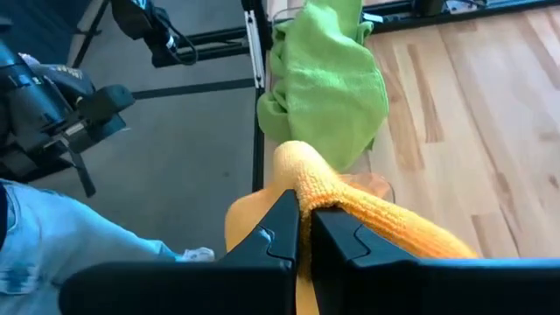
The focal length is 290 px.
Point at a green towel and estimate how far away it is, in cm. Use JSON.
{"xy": [324, 108], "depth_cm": 41.4}
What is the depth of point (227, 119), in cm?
178.4
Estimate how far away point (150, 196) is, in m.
1.627
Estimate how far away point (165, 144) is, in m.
1.783
